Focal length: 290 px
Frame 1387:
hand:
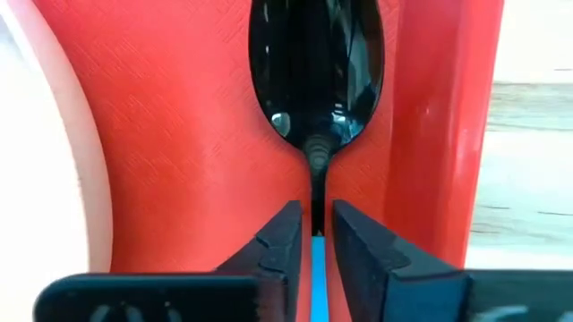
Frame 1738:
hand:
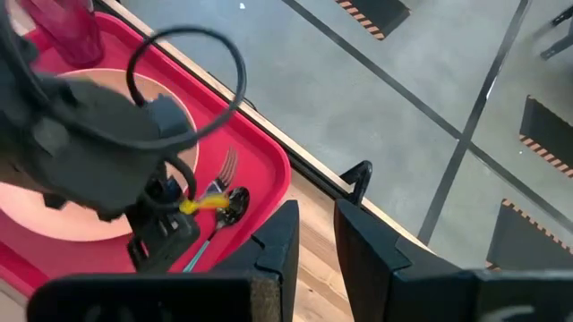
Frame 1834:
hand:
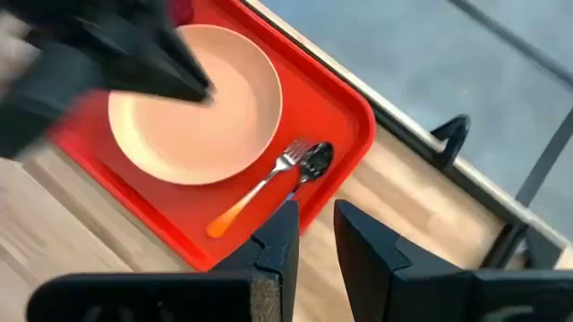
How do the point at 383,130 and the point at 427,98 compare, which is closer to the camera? The point at 383,130.
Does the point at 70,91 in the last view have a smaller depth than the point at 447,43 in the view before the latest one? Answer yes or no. Yes.
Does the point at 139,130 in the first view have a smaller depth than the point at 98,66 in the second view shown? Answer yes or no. Yes.
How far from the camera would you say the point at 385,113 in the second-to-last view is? 1.75m.
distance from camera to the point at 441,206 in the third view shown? 0.46m.
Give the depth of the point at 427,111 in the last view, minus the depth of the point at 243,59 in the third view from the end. 1.31m.
